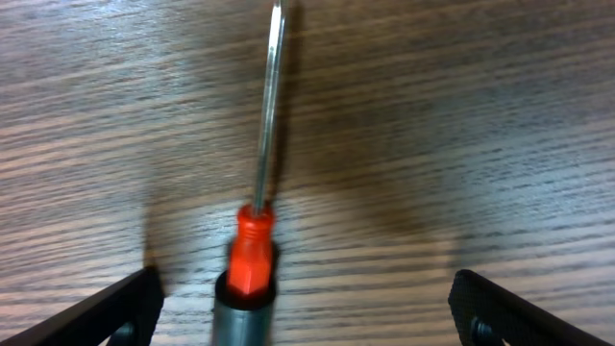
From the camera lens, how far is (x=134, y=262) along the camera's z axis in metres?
0.09

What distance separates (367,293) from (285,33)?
0.276 ft

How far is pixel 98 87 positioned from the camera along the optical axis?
0.07 metres

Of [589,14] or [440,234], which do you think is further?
[440,234]

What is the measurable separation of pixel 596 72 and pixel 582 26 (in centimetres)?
1.3

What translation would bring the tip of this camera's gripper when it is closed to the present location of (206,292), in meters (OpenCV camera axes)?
(-0.032, 0.005, 0.005)

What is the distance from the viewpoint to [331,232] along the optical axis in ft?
0.31

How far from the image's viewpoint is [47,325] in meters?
0.06

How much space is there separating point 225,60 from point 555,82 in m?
0.08

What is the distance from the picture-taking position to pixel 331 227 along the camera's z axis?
0.306ft

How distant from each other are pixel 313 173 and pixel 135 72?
50 millimetres

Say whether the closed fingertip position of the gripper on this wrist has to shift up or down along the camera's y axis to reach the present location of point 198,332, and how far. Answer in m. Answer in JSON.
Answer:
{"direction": "down", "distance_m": 0.021}

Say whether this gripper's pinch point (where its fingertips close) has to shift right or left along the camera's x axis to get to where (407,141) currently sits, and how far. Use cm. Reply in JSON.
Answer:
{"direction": "right", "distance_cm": 2.8}

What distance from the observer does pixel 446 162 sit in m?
0.09

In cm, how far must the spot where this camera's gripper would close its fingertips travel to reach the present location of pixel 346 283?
1.6

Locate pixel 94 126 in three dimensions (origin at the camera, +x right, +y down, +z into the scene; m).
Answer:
(-0.053, -0.012, 0.077)

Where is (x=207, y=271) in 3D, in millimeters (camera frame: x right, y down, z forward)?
(-31, 31, 97)

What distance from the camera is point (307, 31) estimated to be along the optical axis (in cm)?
7.1

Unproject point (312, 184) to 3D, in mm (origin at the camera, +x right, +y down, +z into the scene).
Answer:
(1, 3, 87)

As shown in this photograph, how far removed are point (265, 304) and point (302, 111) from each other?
0.172 feet

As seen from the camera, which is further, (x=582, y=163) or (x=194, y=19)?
(x=582, y=163)

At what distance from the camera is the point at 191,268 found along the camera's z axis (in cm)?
9.6

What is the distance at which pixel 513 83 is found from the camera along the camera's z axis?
0.08 m

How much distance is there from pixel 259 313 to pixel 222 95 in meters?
0.06
